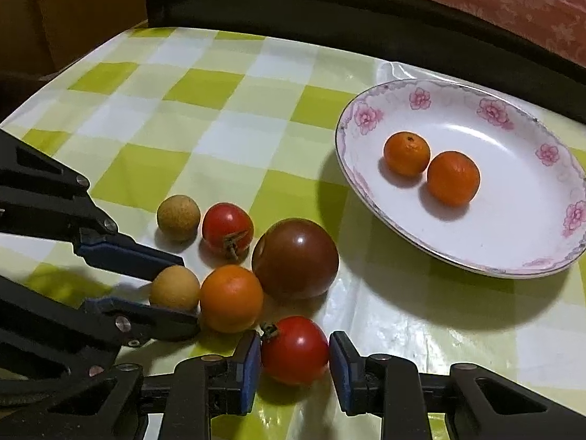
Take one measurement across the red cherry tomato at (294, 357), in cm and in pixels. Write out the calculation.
Actual size ≈ 2.7 cm
Opposite edges: (294, 316), (294, 385)
Size in pixels = 385 − 316 = 69 px
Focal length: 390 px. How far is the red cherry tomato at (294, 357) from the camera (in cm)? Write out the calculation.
Depth = focal length × actual size ÷ size in pixels = 390 × 2.7 ÷ 69 = 15.3 cm
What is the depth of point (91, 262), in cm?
15.7
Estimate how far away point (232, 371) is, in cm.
10.8
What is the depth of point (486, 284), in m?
0.204
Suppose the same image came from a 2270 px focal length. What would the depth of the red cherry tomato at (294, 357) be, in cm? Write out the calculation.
Depth = focal length × actual size ÷ size in pixels = 2270 × 2.7 ÷ 69 = 88.8 cm
